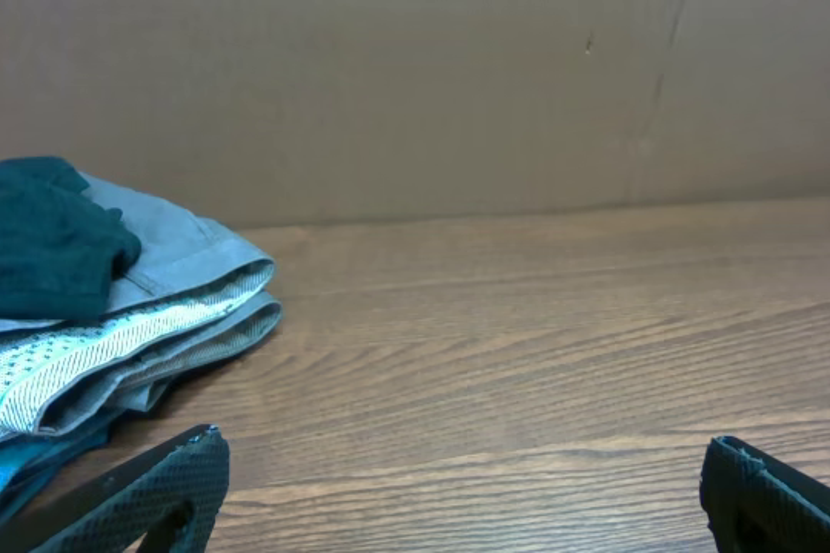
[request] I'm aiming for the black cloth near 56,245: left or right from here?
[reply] Left
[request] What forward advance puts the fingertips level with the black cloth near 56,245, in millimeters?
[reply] 215 millimeters
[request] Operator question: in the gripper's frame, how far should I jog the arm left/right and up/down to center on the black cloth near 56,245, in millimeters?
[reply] Left 258 millimeters, down 45 millimeters
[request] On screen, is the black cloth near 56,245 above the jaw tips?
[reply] Yes
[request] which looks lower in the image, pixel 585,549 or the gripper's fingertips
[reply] Pixel 585,549
